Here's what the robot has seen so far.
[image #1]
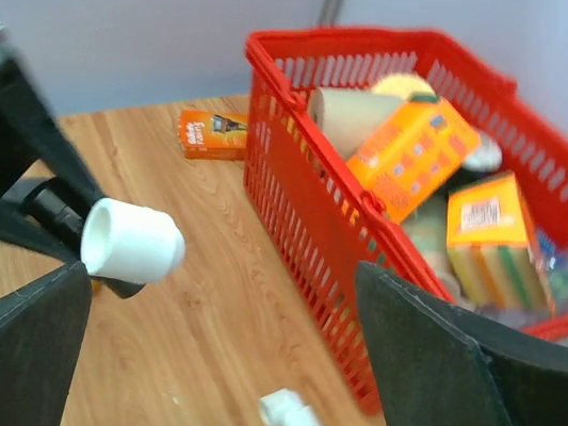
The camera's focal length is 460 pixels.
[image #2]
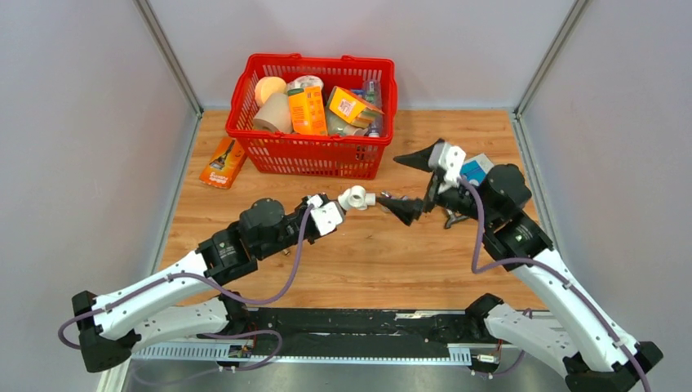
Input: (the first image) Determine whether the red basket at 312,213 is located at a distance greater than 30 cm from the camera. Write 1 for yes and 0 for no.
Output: 1
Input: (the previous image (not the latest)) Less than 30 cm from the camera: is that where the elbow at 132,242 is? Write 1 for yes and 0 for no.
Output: 1
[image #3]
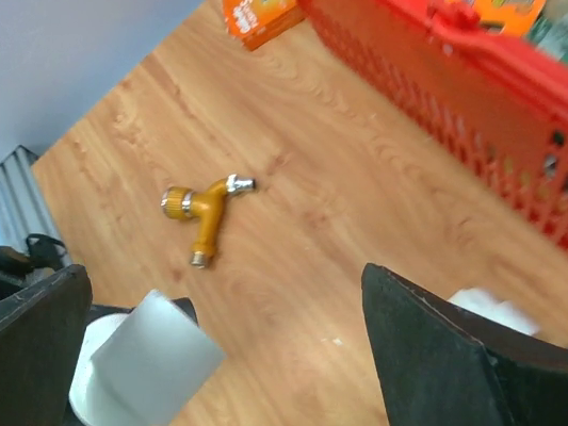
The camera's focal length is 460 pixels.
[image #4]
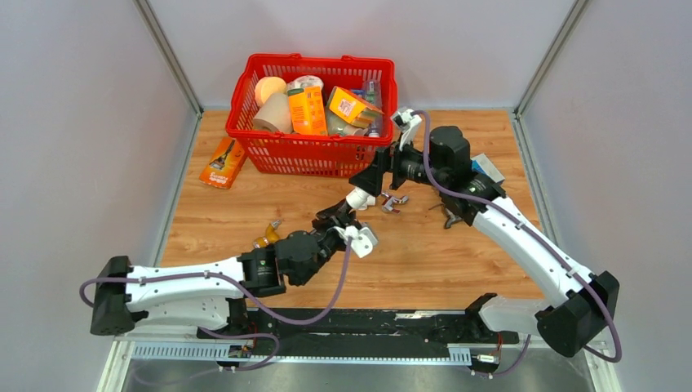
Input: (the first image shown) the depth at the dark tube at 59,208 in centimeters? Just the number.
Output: 23.3
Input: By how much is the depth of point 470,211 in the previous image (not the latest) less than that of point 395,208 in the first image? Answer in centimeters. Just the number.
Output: 9.3
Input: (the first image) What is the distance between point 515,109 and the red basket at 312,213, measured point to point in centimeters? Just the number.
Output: 29.8
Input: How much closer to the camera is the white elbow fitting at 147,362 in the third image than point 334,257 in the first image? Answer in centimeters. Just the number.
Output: 36.4
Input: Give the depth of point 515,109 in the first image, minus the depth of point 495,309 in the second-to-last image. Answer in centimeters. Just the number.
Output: 24.0
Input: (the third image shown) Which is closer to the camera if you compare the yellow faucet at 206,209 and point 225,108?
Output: yellow faucet at 206,209
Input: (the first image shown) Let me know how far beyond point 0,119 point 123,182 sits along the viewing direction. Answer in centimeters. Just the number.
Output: 45.5
